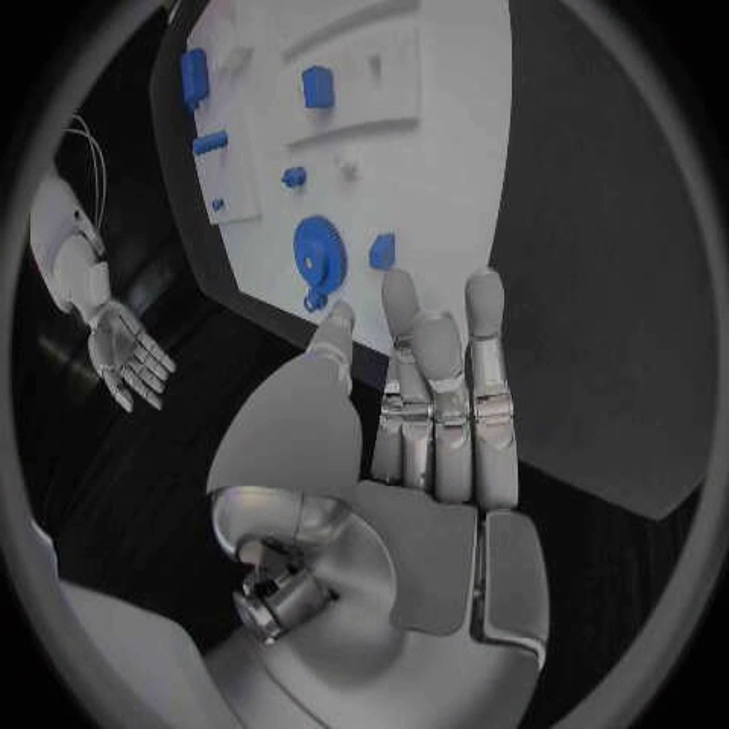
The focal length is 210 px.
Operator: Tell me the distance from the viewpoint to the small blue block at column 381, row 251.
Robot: 0.126 metres.
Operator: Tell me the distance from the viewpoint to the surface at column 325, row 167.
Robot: 0.132 metres.
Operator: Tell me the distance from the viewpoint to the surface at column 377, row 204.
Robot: 0.131 metres.
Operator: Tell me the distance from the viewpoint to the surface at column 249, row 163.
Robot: 0.153 metres.
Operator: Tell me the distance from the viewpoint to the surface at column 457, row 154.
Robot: 0.088 metres.
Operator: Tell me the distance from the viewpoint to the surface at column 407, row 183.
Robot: 0.113 metres.
